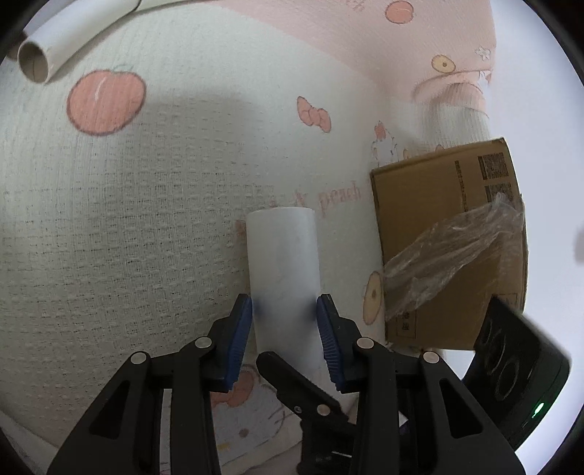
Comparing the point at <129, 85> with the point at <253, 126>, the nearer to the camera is the point at <129, 85>.
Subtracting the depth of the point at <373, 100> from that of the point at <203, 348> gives -26 cm.
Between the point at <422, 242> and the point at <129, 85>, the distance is 31 cm.
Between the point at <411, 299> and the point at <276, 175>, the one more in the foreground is the point at <276, 175>.
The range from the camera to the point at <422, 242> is 23 cm.
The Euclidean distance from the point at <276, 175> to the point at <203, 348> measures 13 cm.
